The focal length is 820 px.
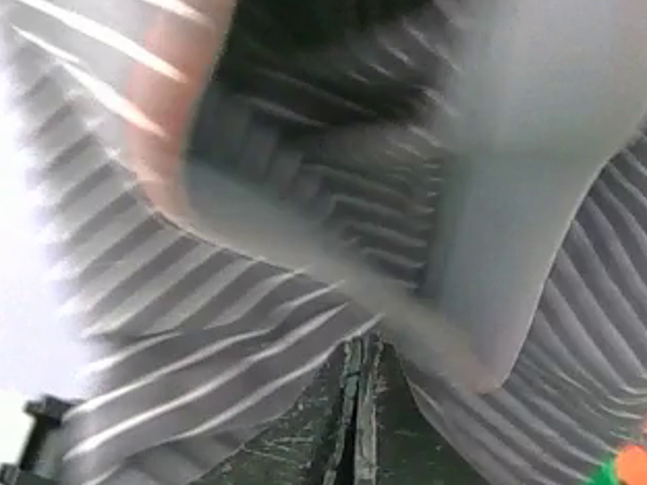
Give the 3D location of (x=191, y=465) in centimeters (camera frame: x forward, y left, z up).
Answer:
(14.8, 2.4, -4.0)

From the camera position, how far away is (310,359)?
14.2cm

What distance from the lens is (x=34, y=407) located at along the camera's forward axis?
1.803 ft

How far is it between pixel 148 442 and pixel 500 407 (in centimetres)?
6.3

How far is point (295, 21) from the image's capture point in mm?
120

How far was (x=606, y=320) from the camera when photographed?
0.133m

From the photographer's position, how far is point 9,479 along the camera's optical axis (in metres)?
0.521

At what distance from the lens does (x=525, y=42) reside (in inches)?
3.98

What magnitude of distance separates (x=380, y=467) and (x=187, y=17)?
58mm

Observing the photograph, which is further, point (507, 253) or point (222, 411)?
point (222, 411)

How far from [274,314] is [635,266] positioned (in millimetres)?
61

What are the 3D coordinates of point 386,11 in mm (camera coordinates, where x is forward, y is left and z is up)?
(115, -9, 32)

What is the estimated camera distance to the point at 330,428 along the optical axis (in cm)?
10.1

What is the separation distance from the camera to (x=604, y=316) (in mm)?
133

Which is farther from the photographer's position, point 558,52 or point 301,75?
point 301,75

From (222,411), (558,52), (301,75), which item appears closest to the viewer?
(558,52)

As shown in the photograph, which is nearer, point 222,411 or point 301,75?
point 301,75

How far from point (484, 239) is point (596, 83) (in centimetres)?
2.8

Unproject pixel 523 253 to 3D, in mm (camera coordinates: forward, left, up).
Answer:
(118, -29, -2)

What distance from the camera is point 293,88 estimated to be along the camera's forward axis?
0.407 ft

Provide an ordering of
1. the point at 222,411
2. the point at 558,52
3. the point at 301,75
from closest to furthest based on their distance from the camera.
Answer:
the point at 558,52 < the point at 301,75 < the point at 222,411

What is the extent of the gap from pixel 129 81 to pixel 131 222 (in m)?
0.041

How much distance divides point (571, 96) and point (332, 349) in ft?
0.197
